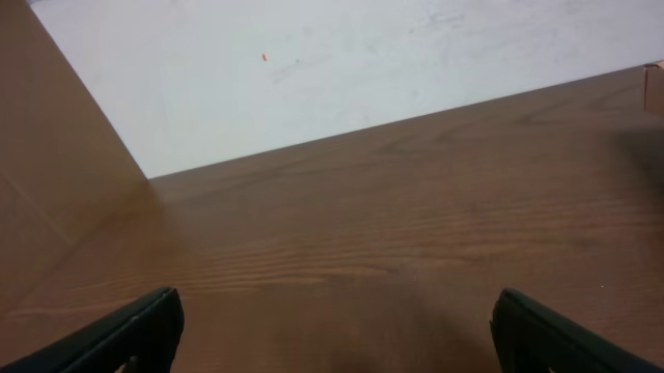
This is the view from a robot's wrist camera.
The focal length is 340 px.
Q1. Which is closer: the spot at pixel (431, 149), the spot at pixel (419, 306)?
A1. It's the spot at pixel (419, 306).

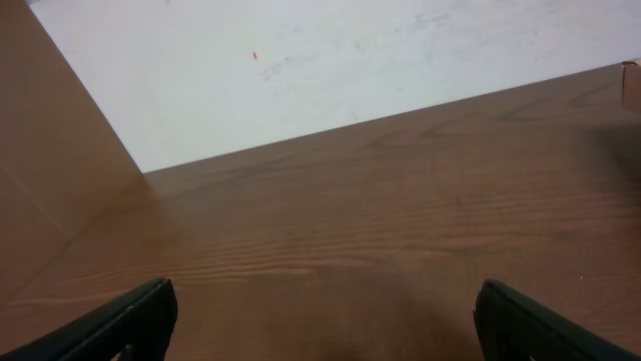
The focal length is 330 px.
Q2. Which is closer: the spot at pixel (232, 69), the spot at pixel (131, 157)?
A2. It's the spot at pixel (232, 69).

